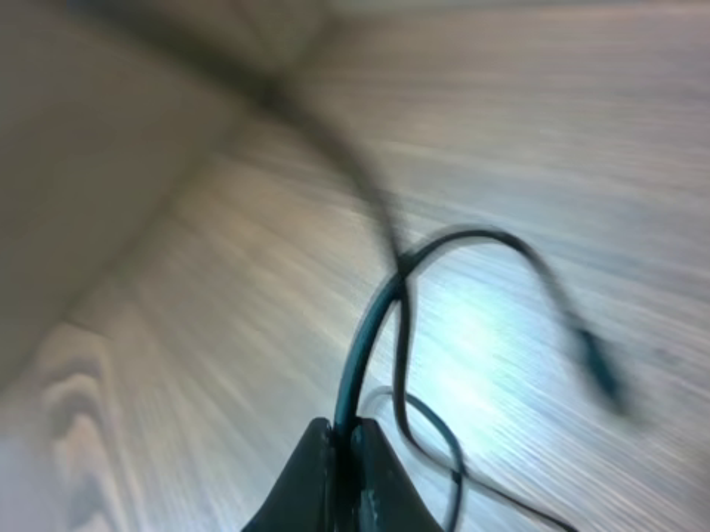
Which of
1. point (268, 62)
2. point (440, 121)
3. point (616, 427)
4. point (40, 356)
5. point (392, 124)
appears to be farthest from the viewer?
point (268, 62)

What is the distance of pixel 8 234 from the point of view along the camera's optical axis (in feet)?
1.922

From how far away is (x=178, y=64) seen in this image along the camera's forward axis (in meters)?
0.638

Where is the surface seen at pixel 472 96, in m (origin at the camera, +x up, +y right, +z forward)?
(0.160, 0.111, 0.453)

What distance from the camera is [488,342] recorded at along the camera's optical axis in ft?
1.003

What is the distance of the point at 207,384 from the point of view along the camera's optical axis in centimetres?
42.2

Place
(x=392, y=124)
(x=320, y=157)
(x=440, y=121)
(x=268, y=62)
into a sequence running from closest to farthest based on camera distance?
1. (x=440, y=121)
2. (x=392, y=124)
3. (x=320, y=157)
4. (x=268, y=62)

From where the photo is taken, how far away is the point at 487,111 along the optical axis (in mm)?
431

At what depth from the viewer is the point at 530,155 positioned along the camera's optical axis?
375mm

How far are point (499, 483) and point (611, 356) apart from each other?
92 mm

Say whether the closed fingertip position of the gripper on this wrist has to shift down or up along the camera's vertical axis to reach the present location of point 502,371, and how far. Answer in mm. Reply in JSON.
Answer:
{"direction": "down", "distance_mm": 29}

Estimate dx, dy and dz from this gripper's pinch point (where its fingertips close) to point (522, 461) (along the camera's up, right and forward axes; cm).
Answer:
(-7.0, 9.2, 16.3)

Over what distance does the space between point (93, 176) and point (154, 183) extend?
0.256ft

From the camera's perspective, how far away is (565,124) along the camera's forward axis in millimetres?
374

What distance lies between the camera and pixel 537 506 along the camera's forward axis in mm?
243

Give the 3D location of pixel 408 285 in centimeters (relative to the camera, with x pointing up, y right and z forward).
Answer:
(-1.5, 4.1, 36.6)

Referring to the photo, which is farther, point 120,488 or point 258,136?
point 258,136

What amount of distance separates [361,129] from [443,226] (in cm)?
19.5

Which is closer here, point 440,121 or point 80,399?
point 440,121

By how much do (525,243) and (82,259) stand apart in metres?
0.584

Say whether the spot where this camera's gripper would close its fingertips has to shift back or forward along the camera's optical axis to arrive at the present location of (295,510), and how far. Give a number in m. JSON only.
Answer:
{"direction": "back", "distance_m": 0.035}

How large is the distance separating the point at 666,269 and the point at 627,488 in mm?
123

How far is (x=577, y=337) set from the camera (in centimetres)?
27.9

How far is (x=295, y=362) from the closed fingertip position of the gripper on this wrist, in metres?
0.295

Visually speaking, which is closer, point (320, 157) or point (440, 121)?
point (440, 121)

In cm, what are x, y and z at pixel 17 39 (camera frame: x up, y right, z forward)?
(25.8, -38.3, 53.0)

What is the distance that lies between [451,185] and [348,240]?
10.2cm
